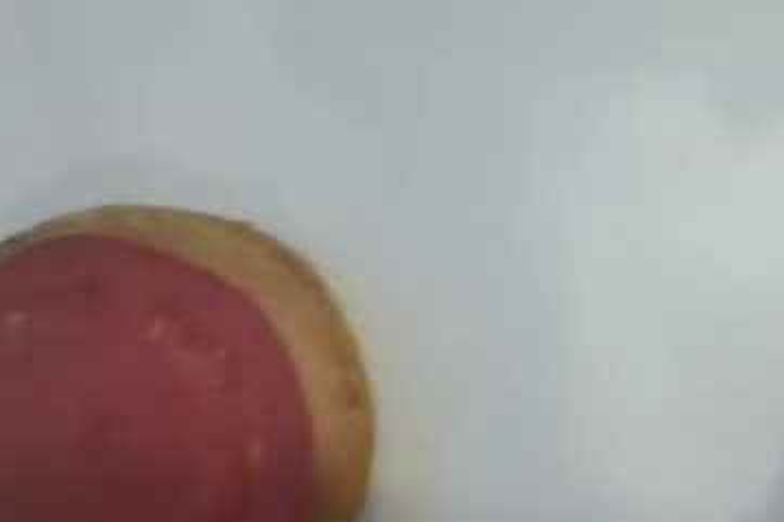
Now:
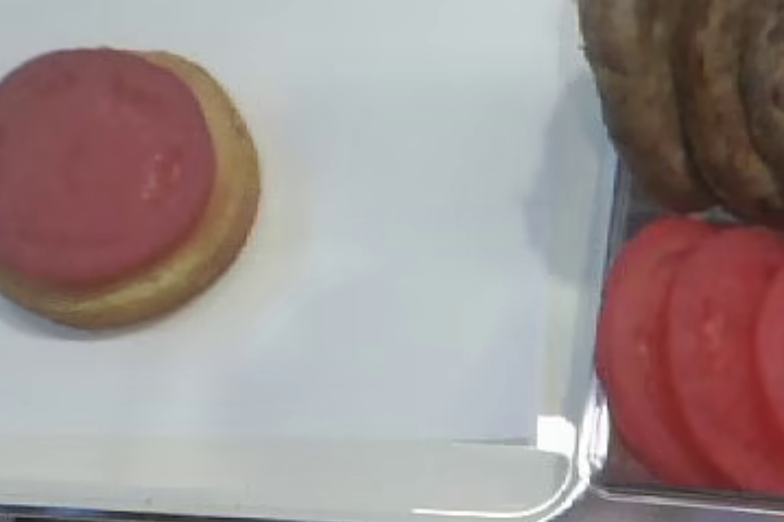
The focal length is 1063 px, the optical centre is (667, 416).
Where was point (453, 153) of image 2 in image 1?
[659, 432]
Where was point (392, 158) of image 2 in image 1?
[568, 425]
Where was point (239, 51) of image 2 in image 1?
[344, 199]
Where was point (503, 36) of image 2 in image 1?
[757, 239]
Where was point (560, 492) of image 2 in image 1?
out of view
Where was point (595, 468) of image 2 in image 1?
out of view
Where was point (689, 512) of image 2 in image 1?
out of view
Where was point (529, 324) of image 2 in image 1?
out of view
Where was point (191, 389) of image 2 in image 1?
out of view
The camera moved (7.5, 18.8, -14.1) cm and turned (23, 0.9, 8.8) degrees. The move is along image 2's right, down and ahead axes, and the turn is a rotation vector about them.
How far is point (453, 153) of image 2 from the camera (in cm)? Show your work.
Same point in image 1: (659, 432)
Lens distortion: small
Corrected for the turn = (659, 432) rotated by (-23, -0.9, -8.8) degrees = (679, 887)
Disparity in y = 887 - 153 = 734 px
Pixels from centre = 887 - 416 = 471 px
Depth = (focal length * move down - pixels from centre * move ahead) / disparity = (1063 * 18.8 - 471 * (-14.1)) / 734 = (19984.4 - (-6641.1)) / 734 = 26625.5 / 734 = 36.3 cm
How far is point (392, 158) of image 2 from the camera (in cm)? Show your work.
Same point in image 1: (568, 425)
Lens distortion: small
Corrected for the turn = (568, 425) rotated by (-23, -0.9, -8.8) degrees = (579, 895)
Disparity in y = 895 - 158 = 737 px
Pixels from centre = 895 - 416 = 479 px
Depth = (focal length * move down - pixels from centre * move ahead) / disparity = (1063 * 18.8 - 479 * (-14.1)) / 737 = (19984.4 - (-6753.9)) / 737 = 26738.3 / 737 = 36.3 cm
